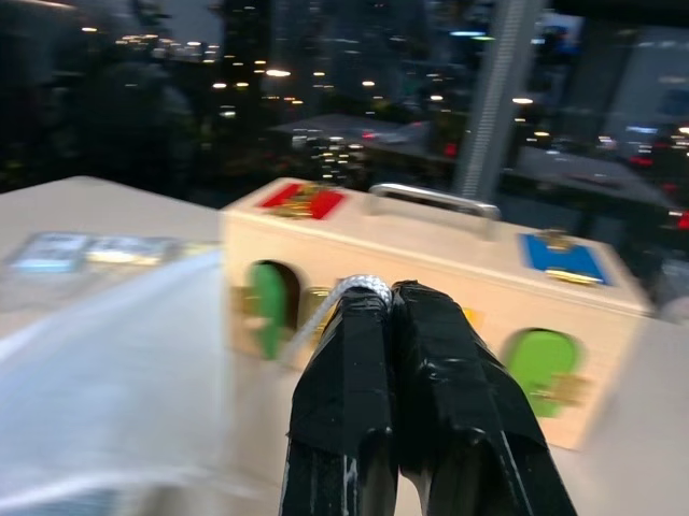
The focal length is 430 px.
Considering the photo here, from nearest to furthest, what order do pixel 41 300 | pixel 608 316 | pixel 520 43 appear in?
1. pixel 608 316
2. pixel 41 300
3. pixel 520 43

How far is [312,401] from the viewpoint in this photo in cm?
6.1

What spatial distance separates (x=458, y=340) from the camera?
0.225ft

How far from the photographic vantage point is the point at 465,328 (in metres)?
0.072

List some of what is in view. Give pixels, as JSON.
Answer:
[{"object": "cord", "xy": [369, 284]}]

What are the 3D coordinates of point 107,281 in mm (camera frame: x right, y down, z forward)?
(-234, 22, 426)

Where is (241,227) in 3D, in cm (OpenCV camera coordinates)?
(-7.2, -2.3, 31.5)

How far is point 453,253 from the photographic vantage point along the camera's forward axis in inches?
11.64

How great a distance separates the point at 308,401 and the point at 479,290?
0.244m

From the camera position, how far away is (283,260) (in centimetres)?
31.3

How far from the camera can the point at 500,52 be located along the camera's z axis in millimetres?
724

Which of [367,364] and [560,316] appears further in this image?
[560,316]

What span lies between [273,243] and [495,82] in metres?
0.611

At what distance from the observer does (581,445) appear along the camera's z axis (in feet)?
1.040

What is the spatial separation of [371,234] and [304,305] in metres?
0.073

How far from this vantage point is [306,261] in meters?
0.308

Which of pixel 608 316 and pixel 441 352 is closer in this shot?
pixel 441 352

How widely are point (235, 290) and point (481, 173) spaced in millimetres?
578
